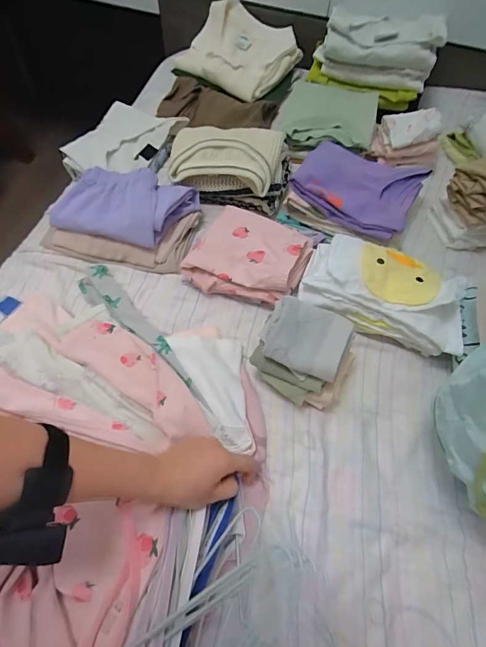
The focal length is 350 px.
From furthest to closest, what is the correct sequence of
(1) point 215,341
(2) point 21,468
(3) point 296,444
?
(1) point 215,341
(3) point 296,444
(2) point 21,468

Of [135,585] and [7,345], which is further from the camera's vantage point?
[7,345]

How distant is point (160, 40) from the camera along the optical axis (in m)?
0.934

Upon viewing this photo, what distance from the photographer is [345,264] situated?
0.507 meters

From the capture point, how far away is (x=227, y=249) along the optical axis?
570 mm

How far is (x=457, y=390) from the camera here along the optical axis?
0.374 metres

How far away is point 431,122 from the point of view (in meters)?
0.647

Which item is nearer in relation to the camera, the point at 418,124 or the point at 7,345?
the point at 7,345

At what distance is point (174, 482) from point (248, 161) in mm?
513

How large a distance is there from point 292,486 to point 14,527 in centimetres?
29.7

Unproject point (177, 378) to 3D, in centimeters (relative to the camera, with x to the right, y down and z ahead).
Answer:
(-8.7, 7.3, 46.0)

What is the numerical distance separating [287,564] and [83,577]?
219 mm

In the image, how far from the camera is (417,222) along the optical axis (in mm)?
659

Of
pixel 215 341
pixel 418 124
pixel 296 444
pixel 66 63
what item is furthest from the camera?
pixel 66 63

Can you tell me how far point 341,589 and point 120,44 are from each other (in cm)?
134.8

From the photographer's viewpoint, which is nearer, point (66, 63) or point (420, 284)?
point (420, 284)

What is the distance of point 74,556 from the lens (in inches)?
14.91

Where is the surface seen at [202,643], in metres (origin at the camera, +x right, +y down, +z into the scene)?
(-0.042, 0.331, 0.358)

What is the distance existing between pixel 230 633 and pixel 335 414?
270 mm

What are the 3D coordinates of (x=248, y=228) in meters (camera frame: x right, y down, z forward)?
(0.010, -0.161, 0.592)

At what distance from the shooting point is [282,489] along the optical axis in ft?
1.436

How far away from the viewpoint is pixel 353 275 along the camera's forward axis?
1.626 ft

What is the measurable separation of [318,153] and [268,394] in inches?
17.55
